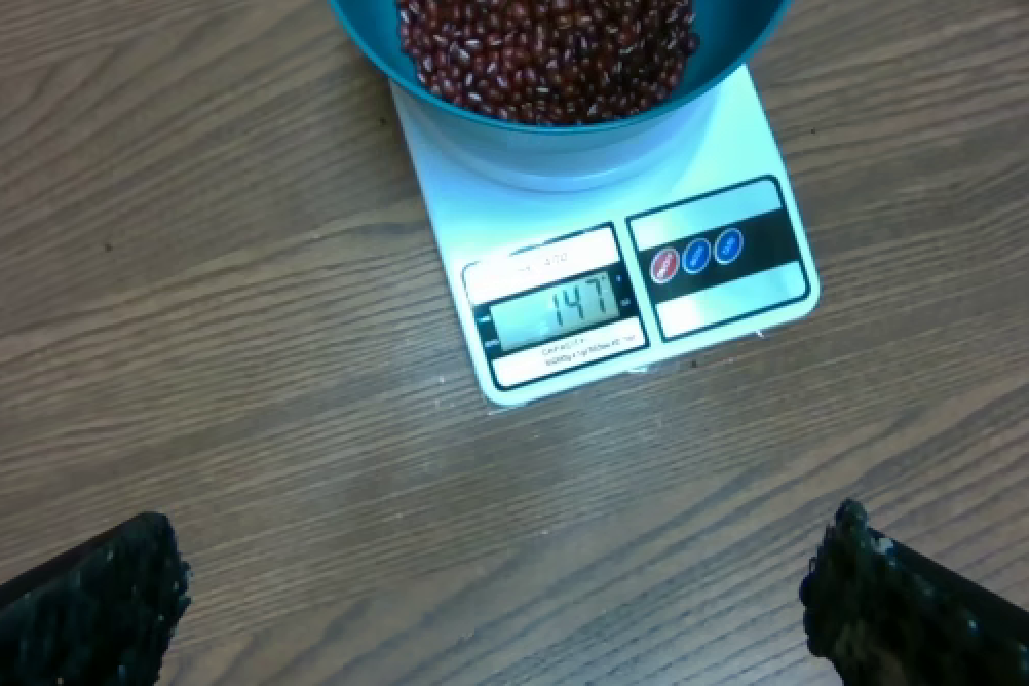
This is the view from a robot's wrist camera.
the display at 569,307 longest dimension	5.1 centimetres
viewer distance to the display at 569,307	28.3 centimetres
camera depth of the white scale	28.4 centimetres
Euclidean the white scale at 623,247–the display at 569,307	3.4 centimetres
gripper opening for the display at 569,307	2.1 centimetres
